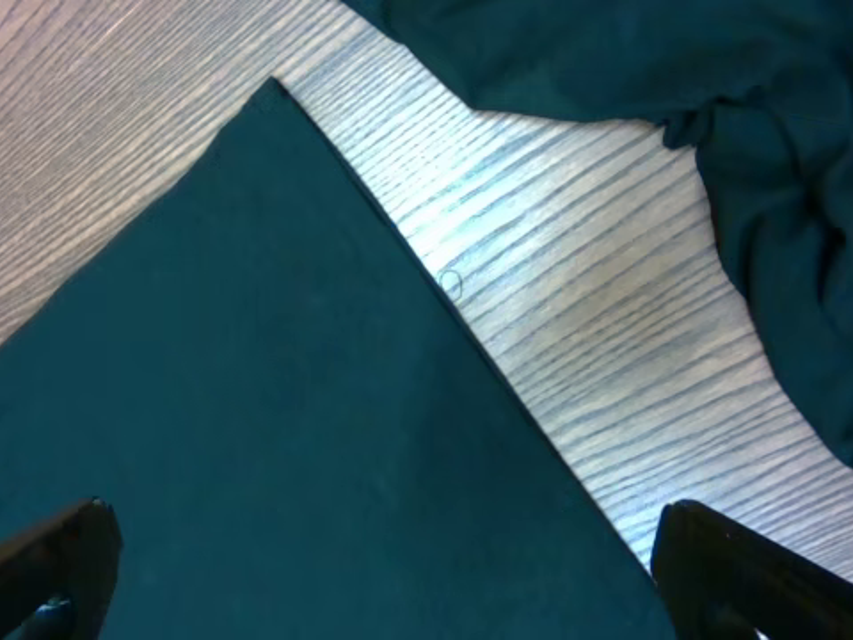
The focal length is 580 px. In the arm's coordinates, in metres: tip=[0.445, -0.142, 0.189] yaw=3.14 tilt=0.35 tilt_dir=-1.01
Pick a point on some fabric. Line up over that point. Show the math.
Fabric: pixel (804, 86)
Spot straight below the gripper: (462, 339)
Gap right in the picture ≈ 0.130 m
Gap up in the picture ≈ 0.106 m
Picture right, in the arm's axes = (cos(yaw), sin(yaw)) = (cos(3.14), sin(3.14)) = (-1.000, 0.002)
Picture up, in the arm's axes = (-sin(yaw), cos(yaw)) = (-0.002, -1.000)
Move = gap right · picture right + gap up · picture up = 0.130 · (-1.000, 0.002) + 0.106 · (-0.002, -1.000) = (-0.130, -0.106) m
Target = tip + move = (0.445, -0.142) + (-0.130, -0.106) = (0.315, -0.248) m
Length of the move = √((-0.130)² + (-0.106)²) = 0.168 m
Lined up to begin with (within 0.02 m)? 0.168 ≥ 0.02, so no
